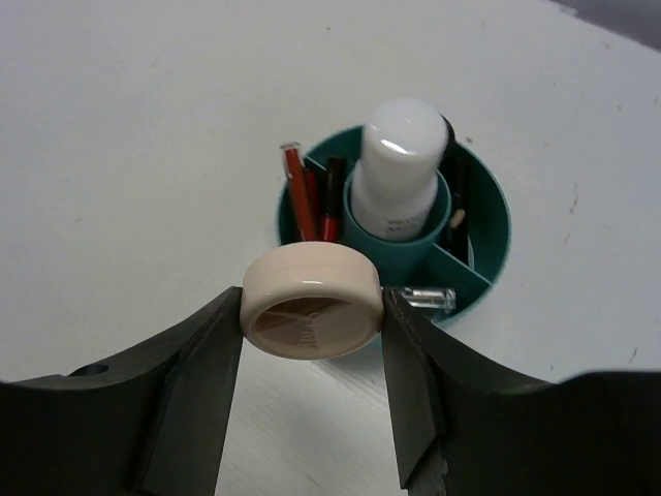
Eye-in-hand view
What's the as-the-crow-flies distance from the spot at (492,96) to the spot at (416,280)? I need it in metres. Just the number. 0.244
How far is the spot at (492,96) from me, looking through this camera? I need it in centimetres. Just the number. 41.0
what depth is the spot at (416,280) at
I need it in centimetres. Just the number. 28.3
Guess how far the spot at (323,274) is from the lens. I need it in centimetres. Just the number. 12.1
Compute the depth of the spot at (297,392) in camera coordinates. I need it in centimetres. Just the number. 30.8
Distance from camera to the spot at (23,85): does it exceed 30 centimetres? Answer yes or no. Yes.
